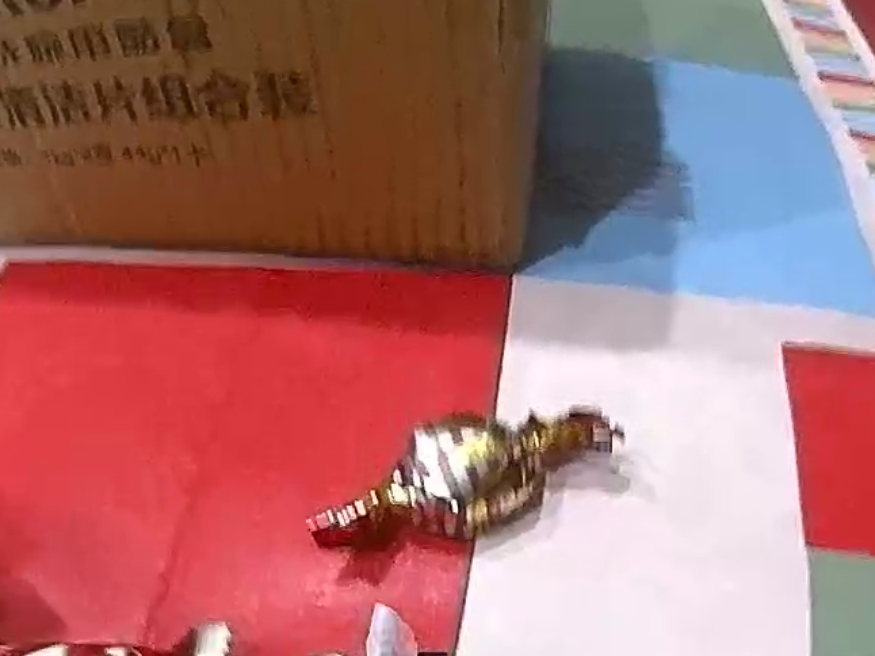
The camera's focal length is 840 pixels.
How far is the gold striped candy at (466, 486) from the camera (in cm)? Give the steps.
Physical size ≈ 2.6 cm
Edge pixels: (461, 415), (470, 542)
Apparent size = √((470 - 461)² + (542 - 415)²) = 127 px
Depth = focal length · physical size / apparent size = 840 · 2.6 / 127 = 17.2 cm
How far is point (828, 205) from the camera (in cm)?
21.6
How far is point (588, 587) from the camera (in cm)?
15.9
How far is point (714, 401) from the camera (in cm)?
18.1
